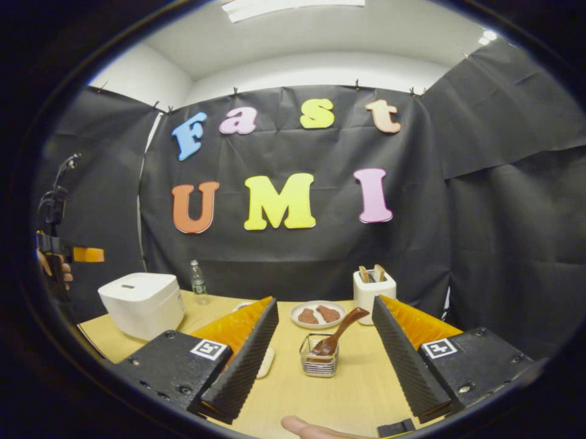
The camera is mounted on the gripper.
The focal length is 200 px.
The scene depth at the chopstick holder seen at <320, 358> is 30.7 centimeters.
The direct distance between point <353, 211> and the chopstick holder seen at <320, 358> works out to 74.2 centimeters.
Taking depth into account, point <223, 91> and the wooden spoon seen at <339, 333> are 156.8 centimeters apart.
The range from the camera to the wooden spoon seen at <339, 333> is 34.7 centimeters.
The depth of point <223, 91> exceeds that of point <398, 188> by 15.0 centimeters.
The straight-line distance between point <359, 217> and point <411, 227> is 28.4 centimeters.
The scene depth at point <353, 211> is 90.3 centimeters.
